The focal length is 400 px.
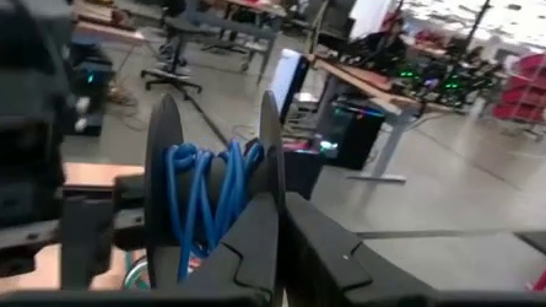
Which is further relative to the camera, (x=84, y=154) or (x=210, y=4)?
(x=210, y=4)

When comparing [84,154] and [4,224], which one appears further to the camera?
[84,154]

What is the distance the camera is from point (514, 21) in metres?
5.226

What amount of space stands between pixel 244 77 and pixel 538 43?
3.760 metres

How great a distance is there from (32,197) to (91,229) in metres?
0.038

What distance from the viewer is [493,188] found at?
13.700ft

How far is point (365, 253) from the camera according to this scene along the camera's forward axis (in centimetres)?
7.2

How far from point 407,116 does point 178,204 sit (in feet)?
11.047

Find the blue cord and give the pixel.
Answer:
(196, 209)

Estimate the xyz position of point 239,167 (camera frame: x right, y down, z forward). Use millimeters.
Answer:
(-10, 4, 114)

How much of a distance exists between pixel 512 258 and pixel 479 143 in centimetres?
316.6

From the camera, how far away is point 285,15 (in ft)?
15.796

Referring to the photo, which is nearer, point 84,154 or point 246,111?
point 84,154

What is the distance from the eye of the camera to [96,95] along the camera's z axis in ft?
8.146

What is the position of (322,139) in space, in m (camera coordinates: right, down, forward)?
(0.418, -0.128, 3.533)

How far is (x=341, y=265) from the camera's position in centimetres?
6.7

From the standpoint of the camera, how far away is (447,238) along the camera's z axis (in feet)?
9.486

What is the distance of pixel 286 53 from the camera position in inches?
95.11
